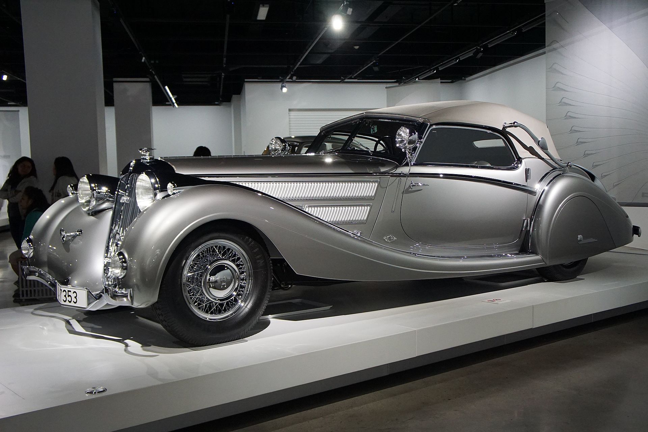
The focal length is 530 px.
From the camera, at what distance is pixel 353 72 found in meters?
14.0

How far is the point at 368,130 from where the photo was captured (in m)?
4.05

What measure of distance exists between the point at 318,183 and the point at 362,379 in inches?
47.5

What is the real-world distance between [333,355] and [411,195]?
1.37 metres

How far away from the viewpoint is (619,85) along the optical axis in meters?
6.31

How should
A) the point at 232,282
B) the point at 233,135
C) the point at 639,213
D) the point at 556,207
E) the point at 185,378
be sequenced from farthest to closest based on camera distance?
1. the point at 233,135
2. the point at 639,213
3. the point at 556,207
4. the point at 232,282
5. the point at 185,378

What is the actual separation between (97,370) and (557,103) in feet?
20.7

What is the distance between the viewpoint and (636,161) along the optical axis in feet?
20.6

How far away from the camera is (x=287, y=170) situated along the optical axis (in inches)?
126

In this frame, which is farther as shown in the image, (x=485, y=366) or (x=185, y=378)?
(x=485, y=366)

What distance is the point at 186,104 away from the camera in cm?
1892

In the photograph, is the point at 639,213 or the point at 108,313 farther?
the point at 639,213

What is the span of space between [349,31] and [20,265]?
8.17 meters

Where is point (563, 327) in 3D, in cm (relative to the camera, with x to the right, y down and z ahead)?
(180, 84, 394)

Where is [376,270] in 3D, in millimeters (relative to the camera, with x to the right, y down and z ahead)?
(305, 319, 3076)

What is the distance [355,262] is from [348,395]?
0.73 m

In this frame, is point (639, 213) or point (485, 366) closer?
point (485, 366)

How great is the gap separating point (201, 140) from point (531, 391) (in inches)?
660

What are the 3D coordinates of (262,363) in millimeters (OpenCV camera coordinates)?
(-274, 652, 2326)

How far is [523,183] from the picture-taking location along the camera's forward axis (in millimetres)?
4027

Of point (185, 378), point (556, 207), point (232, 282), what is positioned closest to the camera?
point (185, 378)

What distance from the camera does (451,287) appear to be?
4137 millimetres

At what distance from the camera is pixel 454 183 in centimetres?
365
